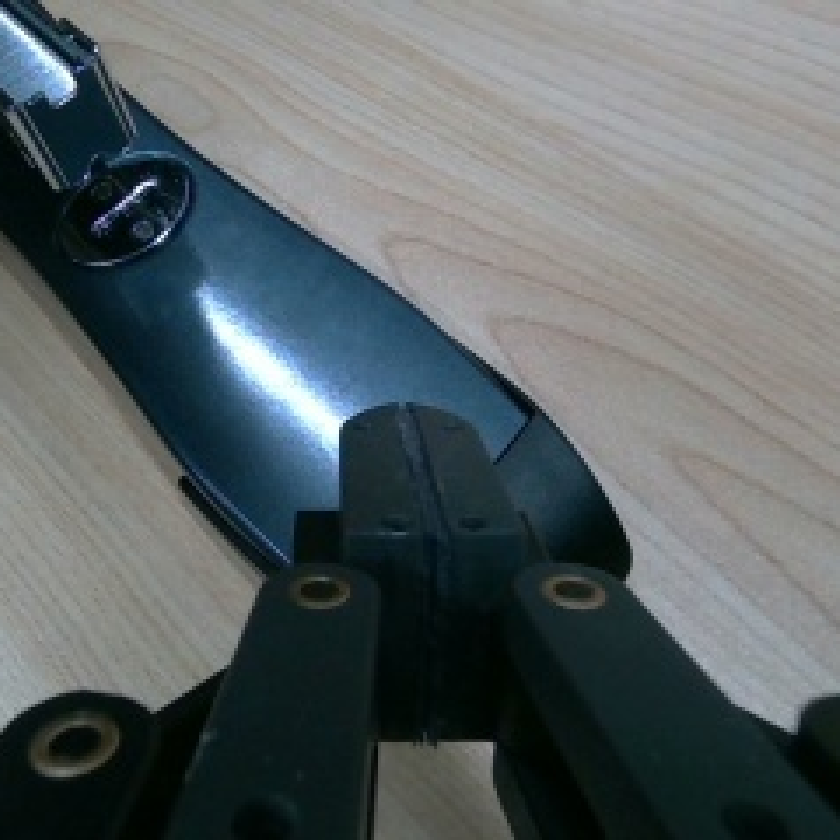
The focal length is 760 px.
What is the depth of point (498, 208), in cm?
15.5
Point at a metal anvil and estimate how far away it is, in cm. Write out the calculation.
Pixel: (120, 208)
Edge pixels: (64, 208), (187, 208)
Size in the image = 187 - 64 = 123 px
Actual size ≈ 2.4 cm
Distance = focal length · actual size / size in the image = 760 · 2.4 / 123 = 14.8 cm
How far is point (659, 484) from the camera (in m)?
0.127
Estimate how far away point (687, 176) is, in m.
0.153
